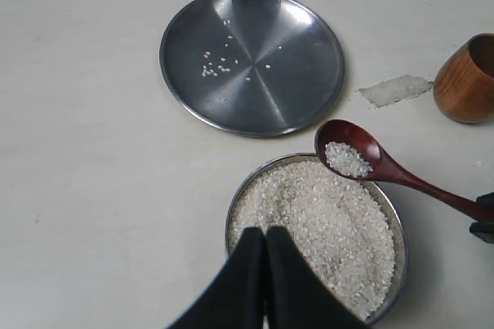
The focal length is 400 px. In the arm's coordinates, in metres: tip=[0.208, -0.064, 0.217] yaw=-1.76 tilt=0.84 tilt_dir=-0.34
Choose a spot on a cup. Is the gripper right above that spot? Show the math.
Cup: pixel (481, 80)
Going straight down, the gripper lands at: (212, 319)
Offset right in the picture ≈ 0.243 m
Offset up in the picture ≈ 0.215 m
Picture right, in the arm's axes = (cos(yaw), sin(yaw)) = (cos(-1.76), sin(-1.76)) = (-0.188, -0.982)
Picture up, in the arm's axes = (-sin(yaw), cos(yaw)) = (0.982, -0.188)
Move = offset right × picture right + offset up × picture up = 0.243 × (-0.188, -0.982) + 0.215 × (0.982, -0.188) = (0.165, -0.279) m
New position = tip + move = (0.208, -0.064) + (0.165, -0.279) = (0.373, -0.343) m
Length of the move = √(0.165² + (-0.279)²) = 0.324 m
Lined up (within 0.02 m)? 0.324 ≥ 0.02, so no
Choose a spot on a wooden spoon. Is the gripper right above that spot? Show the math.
Wooden spoon: pixel (353, 155)
Going straight down, the gripper lands at: (212, 319)
Offset right in the picture ≈ 0.102 m
Offset up in the picture ≈ 0.118 m
Picture right, in the arm's axes = (cos(yaw), sin(yaw)) = (cos(-1.76), sin(-1.76)) = (-0.188, -0.982)
Picture up, in the arm's axes = (-sin(yaw), cos(yaw)) = (0.982, -0.188)
Move = offset right × picture right + offset up × picture up = 0.102 × (-0.188, -0.982) + 0.118 × (0.982, -0.188) = (0.097, -0.122) m
New position = tip + move = (0.208, -0.064) + (0.097, -0.122) = (0.305, -0.186) m
Length of the move = √(0.097² + (-0.122)²) = 0.156 m
Lined up (within 0.02 m)? 0.156 ≥ 0.02, so no
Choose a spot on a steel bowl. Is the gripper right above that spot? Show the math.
Steel bowl: pixel (238, 211)
Going straight down, the gripper lands at: (212, 319)
Offset right in the picture ≈ 0.012 m
Offset up in the picture ≈ 0.071 m
Picture right, in the arm's axes = (cos(yaw), sin(yaw)) = (cos(-1.76), sin(-1.76)) = (-0.188, -0.982)
Picture up, in the arm's axes = (-sin(yaw), cos(yaw)) = (0.982, -0.188)
Move = offset right × picture right + offset up × picture up = 0.012 × (-0.188, -0.982) + 0.071 × (0.982, -0.188) = (0.067, -0.025) m
New position = tip + move = (0.208, -0.064) + (0.067, -0.025) = (0.275, -0.089) m
Length of the move = √(0.067² + (-0.025)²) = 0.072 m
Lined up (within 0.02 m)? 0.072 ≥ 0.02, so no
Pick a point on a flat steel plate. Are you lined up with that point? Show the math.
Flat steel plate: pixel (254, 59)
Going straight down, the gripper lands at: (212, 319)
Offset right in the picture ≈ 0.032 m
Offset up in the picture ≈ 0.271 m
Picture right, in the arm's axes = (cos(yaw), sin(yaw)) = (cos(-1.76), sin(-1.76)) = (-0.188, -0.982)
Picture up, in the arm's axes = (-sin(yaw), cos(yaw)) = (0.982, -0.188)
Move = offset right × picture right + offset up × picture up = 0.032 × (-0.188, -0.982) + 0.271 × (0.982, -0.188) = (0.260, -0.082) m
New position = tip + move = (0.208, -0.064) + (0.260, -0.082) = (0.468, -0.146) m
Length of the move = √(0.260² + (-0.082)²) = 0.273 m
Lined up (within 0.02 m)? 0.273 ≥ 0.02, so no
